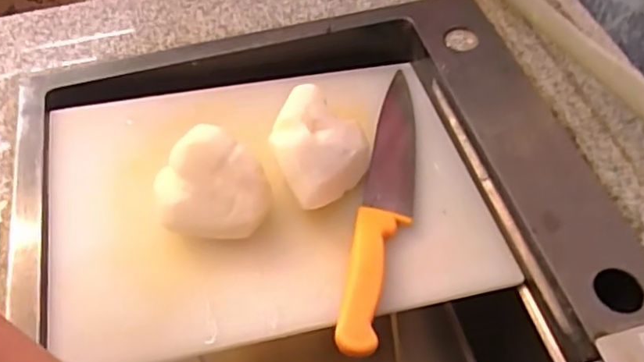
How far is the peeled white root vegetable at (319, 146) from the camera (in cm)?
53.4
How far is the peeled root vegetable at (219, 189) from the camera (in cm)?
50.0
